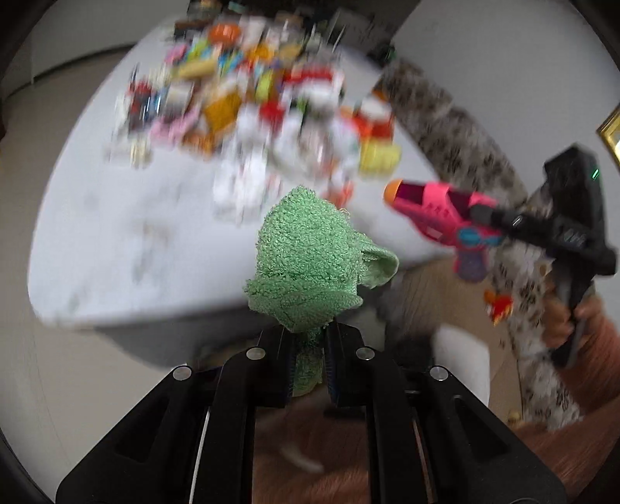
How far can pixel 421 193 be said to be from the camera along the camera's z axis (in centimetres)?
18.0

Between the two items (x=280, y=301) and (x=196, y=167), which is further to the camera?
(x=196, y=167)

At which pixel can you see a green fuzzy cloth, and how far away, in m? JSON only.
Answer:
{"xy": [308, 264], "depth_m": 0.091}

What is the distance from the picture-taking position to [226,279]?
0.752 feet

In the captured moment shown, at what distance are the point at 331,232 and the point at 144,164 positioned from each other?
289mm

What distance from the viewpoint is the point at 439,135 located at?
4.359 feet

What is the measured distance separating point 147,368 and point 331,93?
998mm

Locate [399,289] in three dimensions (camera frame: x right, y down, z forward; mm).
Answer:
(390, 168, 1012)

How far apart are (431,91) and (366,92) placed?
1.234 m

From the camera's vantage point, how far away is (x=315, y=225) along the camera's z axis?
95 millimetres

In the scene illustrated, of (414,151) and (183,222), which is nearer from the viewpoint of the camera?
(183,222)

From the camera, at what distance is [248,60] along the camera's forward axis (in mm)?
286

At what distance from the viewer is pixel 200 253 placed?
229 mm

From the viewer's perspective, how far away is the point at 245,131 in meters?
0.233

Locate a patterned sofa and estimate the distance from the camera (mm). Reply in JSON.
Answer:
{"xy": [457, 132], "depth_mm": 1215}

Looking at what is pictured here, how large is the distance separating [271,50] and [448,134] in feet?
4.550

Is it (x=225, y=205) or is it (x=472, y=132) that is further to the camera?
(x=472, y=132)

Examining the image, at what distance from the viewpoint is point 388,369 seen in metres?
0.069

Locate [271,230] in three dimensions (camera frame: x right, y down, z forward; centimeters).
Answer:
(-1.6, -0.8, 9.2)
